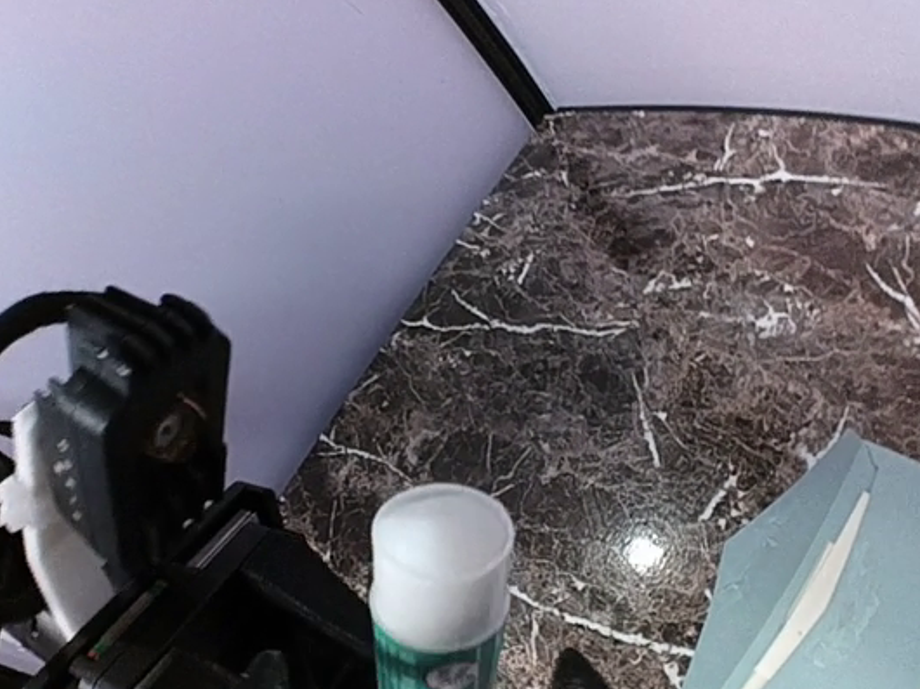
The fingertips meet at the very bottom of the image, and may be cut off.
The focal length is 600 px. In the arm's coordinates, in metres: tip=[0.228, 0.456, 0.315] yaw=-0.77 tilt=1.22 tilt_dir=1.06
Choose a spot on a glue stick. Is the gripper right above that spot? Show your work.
Glue stick: at (443, 538)
Going straight down, the gripper lands at: (420, 677)
Offset right in the image: about 0.019 m
Offset up in the image: about 0.015 m
Image right, in the arm's axes = (cos(yaw), sin(yaw)) = (cos(-0.77), sin(-0.77)) = (0.718, -0.696)
Image up, in the arm's axes = (-sin(yaw), cos(yaw)) = (0.696, 0.718)
Move = offset right * image right + offset up * image up = 0.019 * (0.718, -0.696) + 0.015 * (0.696, 0.718) = (0.024, -0.002) m
New position = tip + move = (0.228, 0.456) + (0.024, -0.002) = (0.252, 0.454) m
Distance to move = sqrt(0.024^2 + (-0.002)^2) = 0.024 m
Lined up (within 0.02 m)? 0.024 >= 0.02, so no
